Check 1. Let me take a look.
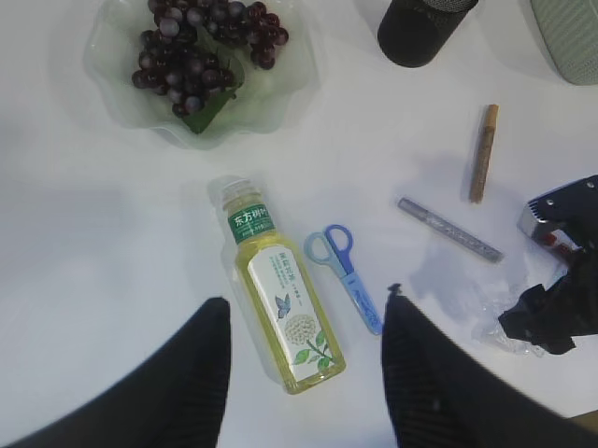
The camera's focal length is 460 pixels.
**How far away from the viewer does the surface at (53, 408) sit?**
16.5 in

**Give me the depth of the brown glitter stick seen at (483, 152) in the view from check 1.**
21.4 in

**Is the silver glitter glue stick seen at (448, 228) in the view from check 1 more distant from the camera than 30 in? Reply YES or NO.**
NO

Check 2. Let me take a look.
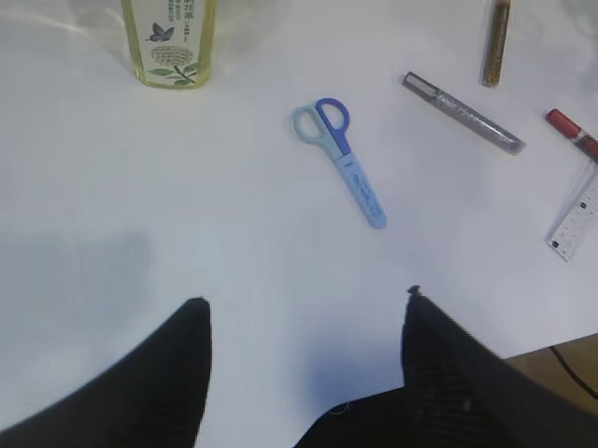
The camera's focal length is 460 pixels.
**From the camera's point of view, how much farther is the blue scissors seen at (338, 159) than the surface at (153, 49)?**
2.7 in

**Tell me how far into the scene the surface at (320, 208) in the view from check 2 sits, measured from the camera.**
14.8 in

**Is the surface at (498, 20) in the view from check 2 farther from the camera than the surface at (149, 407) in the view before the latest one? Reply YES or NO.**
YES

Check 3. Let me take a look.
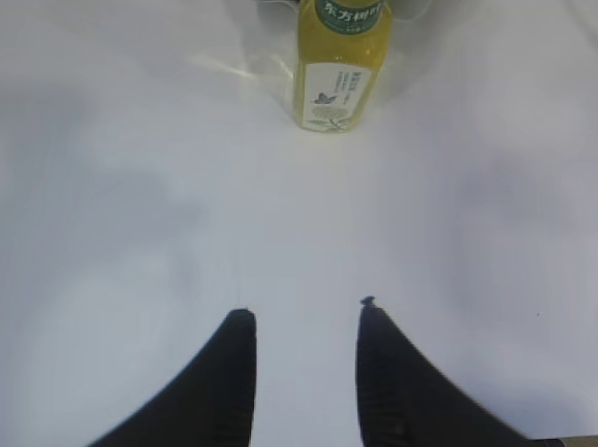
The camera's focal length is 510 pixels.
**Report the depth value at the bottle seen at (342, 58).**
12.7 in

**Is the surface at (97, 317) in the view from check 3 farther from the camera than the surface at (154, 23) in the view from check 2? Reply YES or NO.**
YES

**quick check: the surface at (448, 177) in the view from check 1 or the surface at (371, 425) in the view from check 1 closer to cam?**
the surface at (371, 425) in the view from check 1

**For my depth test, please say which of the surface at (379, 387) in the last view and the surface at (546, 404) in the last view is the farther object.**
the surface at (546, 404) in the last view

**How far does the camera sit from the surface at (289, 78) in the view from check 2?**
15.8 in

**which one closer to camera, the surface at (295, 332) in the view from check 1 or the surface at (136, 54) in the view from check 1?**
the surface at (295, 332) in the view from check 1

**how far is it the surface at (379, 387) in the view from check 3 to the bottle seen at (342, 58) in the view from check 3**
10.4 in

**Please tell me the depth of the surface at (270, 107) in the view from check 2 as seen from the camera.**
15.4 in

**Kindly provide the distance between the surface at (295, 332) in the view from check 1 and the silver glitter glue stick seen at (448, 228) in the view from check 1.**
8.6 in

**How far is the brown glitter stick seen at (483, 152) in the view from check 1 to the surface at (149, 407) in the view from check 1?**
21.1 in

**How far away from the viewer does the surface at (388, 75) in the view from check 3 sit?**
18.3 in

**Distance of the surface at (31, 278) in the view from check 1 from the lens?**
17.5 in

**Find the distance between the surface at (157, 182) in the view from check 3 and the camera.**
17.2 in

